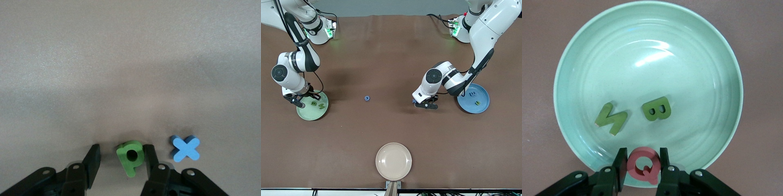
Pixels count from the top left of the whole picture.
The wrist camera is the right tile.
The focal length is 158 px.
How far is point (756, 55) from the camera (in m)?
0.184
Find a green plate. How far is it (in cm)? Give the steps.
Position in the image: (583, 53)
Edge pixels: (554, 84), (742, 88)
Span in the image = sqrt((742 - 554)**2 + (88 - 84)**2) = 188 px
Physical span ~ 19.3 cm
Distance = focal length * physical span / span in the image = 158 * 19.3 / 188 = 16.2 cm
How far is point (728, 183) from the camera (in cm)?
21.1
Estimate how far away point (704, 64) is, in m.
0.178
